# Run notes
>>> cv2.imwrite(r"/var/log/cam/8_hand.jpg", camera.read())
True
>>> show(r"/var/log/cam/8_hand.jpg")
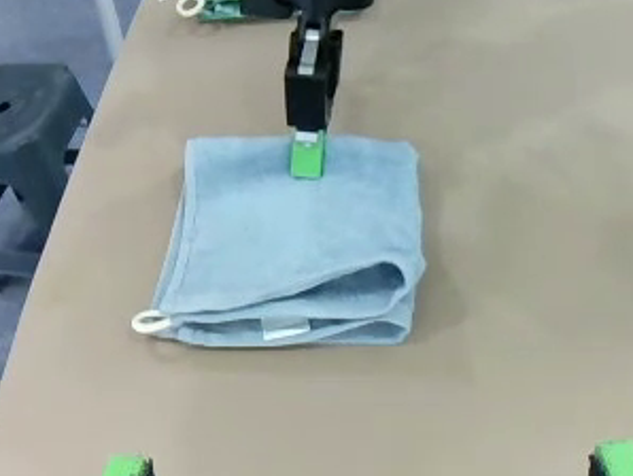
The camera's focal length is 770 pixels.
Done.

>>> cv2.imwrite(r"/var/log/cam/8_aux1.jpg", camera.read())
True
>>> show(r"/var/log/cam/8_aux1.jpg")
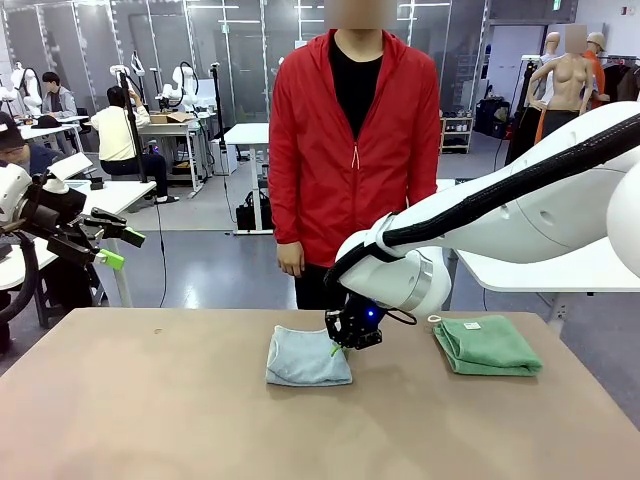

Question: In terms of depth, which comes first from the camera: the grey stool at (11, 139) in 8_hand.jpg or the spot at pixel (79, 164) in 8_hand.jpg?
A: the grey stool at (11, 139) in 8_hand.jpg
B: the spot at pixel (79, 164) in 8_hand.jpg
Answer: B

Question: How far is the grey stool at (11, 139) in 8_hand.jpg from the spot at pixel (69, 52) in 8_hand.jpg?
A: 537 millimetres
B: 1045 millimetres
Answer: B

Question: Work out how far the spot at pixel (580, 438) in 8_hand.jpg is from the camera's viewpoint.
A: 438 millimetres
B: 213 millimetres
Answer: A

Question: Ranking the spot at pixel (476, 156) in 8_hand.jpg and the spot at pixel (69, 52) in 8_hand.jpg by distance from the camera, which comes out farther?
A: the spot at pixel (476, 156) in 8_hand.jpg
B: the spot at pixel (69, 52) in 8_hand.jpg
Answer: B

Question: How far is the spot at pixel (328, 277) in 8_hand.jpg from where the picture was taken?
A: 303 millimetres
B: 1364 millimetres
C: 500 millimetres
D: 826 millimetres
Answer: C

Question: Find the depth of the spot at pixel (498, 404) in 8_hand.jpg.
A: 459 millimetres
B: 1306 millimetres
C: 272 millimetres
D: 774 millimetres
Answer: A

